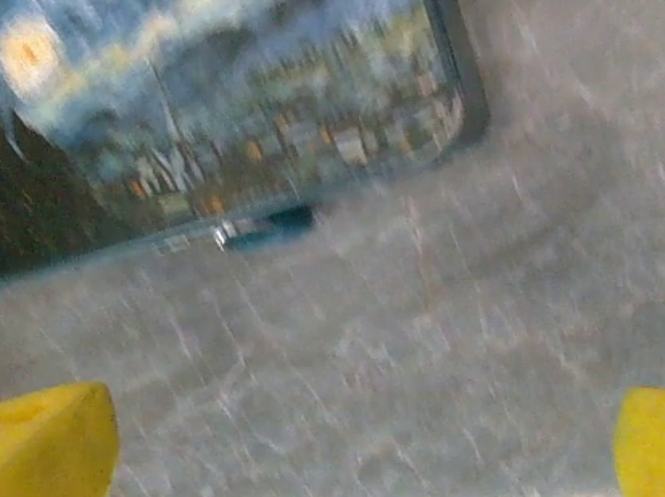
If the end effector travels 1.9 inches straight along where it's pointed, does it stop short of the blue swirl-painted box located at (166,23)? Yes
Where does the blue swirl-painted box located at (166,23) sit, left or right, with respect to the gripper? Left
